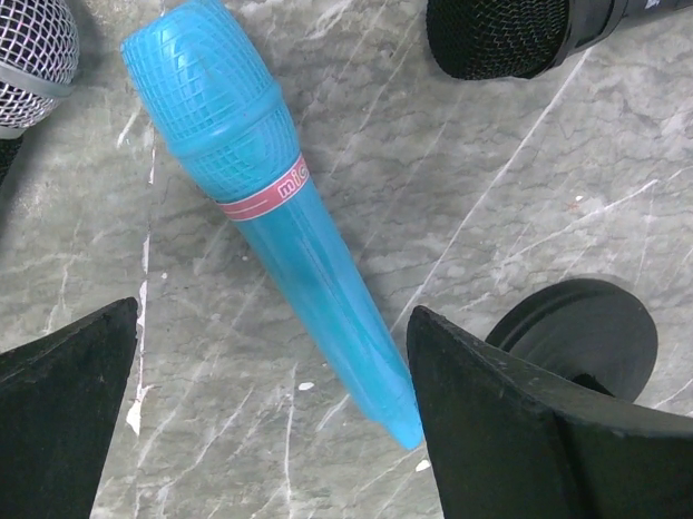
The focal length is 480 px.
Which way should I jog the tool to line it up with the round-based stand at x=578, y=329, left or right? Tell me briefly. Pretty sure it's right.
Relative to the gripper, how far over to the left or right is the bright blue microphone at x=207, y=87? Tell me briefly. Estimate: 2.0cm left.
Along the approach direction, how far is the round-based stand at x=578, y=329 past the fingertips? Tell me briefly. Approx. 5.5cm.
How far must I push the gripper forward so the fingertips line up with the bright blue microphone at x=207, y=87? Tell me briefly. 5.2cm ahead.
